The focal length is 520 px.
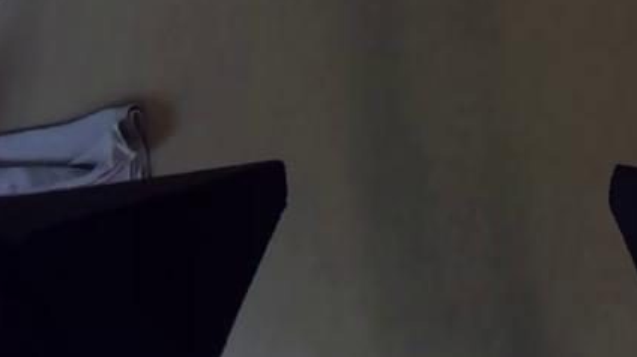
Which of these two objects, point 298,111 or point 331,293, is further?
point 298,111

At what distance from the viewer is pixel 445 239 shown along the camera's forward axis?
0.337m

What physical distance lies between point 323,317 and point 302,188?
0.315ft

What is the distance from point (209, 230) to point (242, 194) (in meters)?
0.013

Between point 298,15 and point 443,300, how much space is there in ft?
0.812

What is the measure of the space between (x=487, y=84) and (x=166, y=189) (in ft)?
0.980

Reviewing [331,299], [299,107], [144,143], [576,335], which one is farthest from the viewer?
[144,143]

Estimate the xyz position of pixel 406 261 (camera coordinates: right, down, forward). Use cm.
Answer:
(5.7, 5.7, 34.7)

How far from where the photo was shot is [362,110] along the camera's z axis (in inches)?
14.67

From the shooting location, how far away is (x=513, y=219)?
12.57 inches

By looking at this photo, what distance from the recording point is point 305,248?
1.246ft

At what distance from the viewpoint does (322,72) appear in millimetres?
391

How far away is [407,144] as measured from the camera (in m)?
0.355

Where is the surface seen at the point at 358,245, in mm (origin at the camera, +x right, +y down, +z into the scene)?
(26, 47, 363)

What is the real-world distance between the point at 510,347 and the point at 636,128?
0.549ft

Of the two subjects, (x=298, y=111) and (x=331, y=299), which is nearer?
(x=331, y=299)

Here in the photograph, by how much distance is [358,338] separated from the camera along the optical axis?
1.166 ft

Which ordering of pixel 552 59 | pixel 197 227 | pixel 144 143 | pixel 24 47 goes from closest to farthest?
pixel 197 227
pixel 552 59
pixel 144 143
pixel 24 47

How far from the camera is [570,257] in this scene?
301 mm

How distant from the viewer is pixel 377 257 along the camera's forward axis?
0.355 metres

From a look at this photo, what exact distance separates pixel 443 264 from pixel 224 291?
0.871ft

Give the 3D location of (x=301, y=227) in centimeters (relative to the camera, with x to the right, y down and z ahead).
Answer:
(-1.3, 3.6, 38.3)

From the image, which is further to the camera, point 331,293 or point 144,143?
point 144,143
